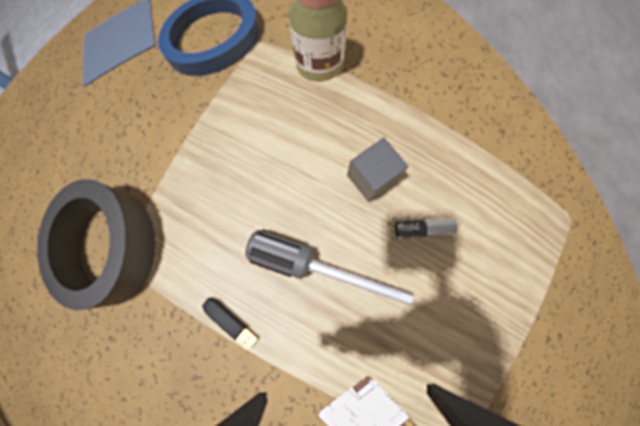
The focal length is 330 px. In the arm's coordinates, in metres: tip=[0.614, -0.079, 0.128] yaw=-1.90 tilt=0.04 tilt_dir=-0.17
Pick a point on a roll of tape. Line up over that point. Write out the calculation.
Roll of tape: at (67, 242)
Going straight down, the gripper lands at: (338, 346)
Error right in the picture ≈ -0.245 m
Error up in the picture ≈ 0.093 m
Picture right, in the arm's axes = (cos(yaw), sin(yaw)) = (cos(-1.90), sin(-1.90)) = (-0.323, -0.946)
Picture up, in the arm's axes = (-sin(yaw), cos(yaw)) = (0.946, -0.323)
Move = error right × picture right + error up × picture up = -0.245 × (-0.323, -0.946) + 0.093 × (0.946, -0.323) = (0.167, 0.202) m
Goal = tip + move = (0.614, -0.079) + (0.167, 0.202) = (0.781, 0.123) m
Distance to move = √(0.167² + 0.202²) = 0.262 m
Lined up before moving (within 0.02 m)? 0.262 ≥ 0.02, so no
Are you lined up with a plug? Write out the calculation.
Plug: at (228, 322)
Going straight down, the gripper lands at: (338, 346)
Error right in the picture ≈ -0.085 m
Error up in the picture ≈ 0.023 m
Picture right, in the arm's axes = (cos(yaw), sin(yaw)) = (cos(-1.90), sin(-1.90)) = (-0.323, -0.946)
Picture up, in the arm's axes = (-sin(yaw), cos(yaw)) = (0.946, -0.323)
Move = error right × picture right + error up × picture up = -0.085 × (-0.323, -0.946) + 0.023 × (0.946, -0.323) = (0.049, 0.073) m
Goal = tip + move = (0.614, -0.079) + (0.049, 0.073) = (0.663, -0.006) m
Distance to move = √(0.049² + 0.073²) = 0.088 m
Lined up (within 0.02 m)? 0.088 ≥ 0.02, so no
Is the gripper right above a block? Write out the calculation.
Block: at (375, 169)
Going straight down, the gripper lands at: (338, 346)
Error right in the picture ≈ 0.030 m
Error up in the picture ≈ 0.130 m
Picture right, in the arm's axes = (cos(yaw), sin(yaw)) = (cos(-1.90), sin(-1.90)) = (-0.323, -0.946)
Picture up, in the arm's axes = (-sin(yaw), cos(yaw)) = (0.946, -0.323)
Move = error right × picture right + error up × picture up = 0.030 × (-0.323, -0.946) + 0.130 × (0.946, -0.323) = (0.113, -0.070) m
Goal = tip + move = (0.614, -0.079) + (0.113, -0.070) = (0.727, -0.149) m
Distance to move = √(0.113² + (-0.070)²) = 0.133 m
Lined up (within 0.02 m)? 0.133 ≥ 0.02, so no
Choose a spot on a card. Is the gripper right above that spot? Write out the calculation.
Card: at (374, 425)
Going straight down, the gripper lands at: (338, 346)
Error right in the picture ≈ 0.029 m
Error up in the picture ≈ -0.072 m
Picture right, in the arm's axes = (cos(yaw), sin(yaw)) = (cos(-1.90), sin(-1.90)) = (-0.323, -0.946)
Picture up, in the arm's axes = (-sin(yaw), cos(yaw)) = (0.946, -0.323)
Move = error right × picture right + error up × picture up = 0.029 × (-0.323, -0.946) + (-0.072) × (0.946, -0.323) = (-0.077, -0.004) m
Goal = tip + move = (0.614, -0.079) + (-0.077, -0.004) = (0.537, -0.083) m
Distance to move = √((-0.077)² + (-0.004)²) = 0.077 m
Lined up (within 0.02 m)? 0.077 ≥ 0.02, so no
